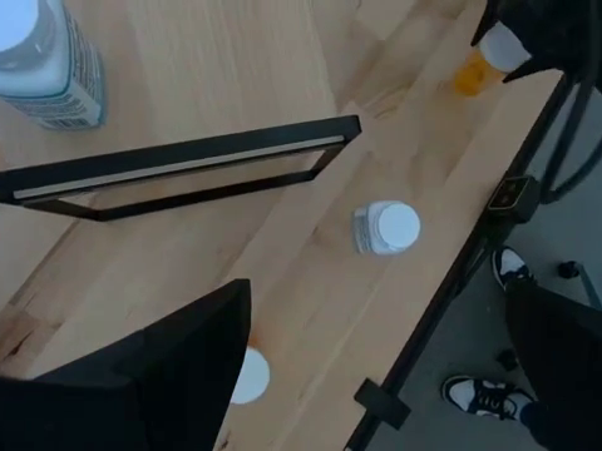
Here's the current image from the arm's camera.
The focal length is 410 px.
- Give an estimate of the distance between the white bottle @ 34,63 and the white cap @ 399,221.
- 26.2 cm.
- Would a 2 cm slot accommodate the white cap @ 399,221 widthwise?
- No.
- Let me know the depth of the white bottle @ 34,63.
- 17.1 cm.
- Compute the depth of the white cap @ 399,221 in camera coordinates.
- 35.3 cm.
